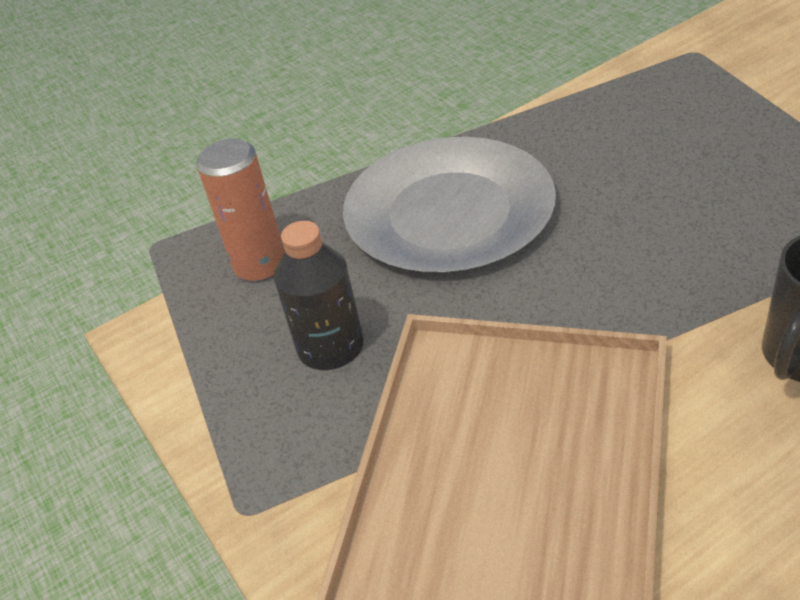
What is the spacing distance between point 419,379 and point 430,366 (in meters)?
0.016

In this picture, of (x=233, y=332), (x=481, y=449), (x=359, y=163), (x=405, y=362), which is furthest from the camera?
(x=359, y=163)

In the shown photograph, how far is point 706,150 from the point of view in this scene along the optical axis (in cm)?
93.0

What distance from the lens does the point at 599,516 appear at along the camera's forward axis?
64.7cm

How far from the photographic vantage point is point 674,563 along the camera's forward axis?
0.619 meters

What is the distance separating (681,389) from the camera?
2.367ft

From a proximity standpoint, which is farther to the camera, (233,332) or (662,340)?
(233,332)

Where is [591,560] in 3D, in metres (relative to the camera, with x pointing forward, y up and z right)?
(0.624, -0.179, 0.131)

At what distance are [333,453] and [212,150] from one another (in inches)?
11.43

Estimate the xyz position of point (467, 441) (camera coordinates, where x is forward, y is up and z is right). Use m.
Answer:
(0.708, -0.110, 0.052)

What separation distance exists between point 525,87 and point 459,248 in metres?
1.428

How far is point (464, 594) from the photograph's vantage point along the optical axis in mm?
618

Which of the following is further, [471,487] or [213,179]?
[213,179]

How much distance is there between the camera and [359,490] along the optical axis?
67.5 centimetres

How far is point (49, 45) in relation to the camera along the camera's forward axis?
2.679 meters

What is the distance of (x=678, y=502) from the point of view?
25.64 inches

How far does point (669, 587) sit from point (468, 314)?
29.5 cm
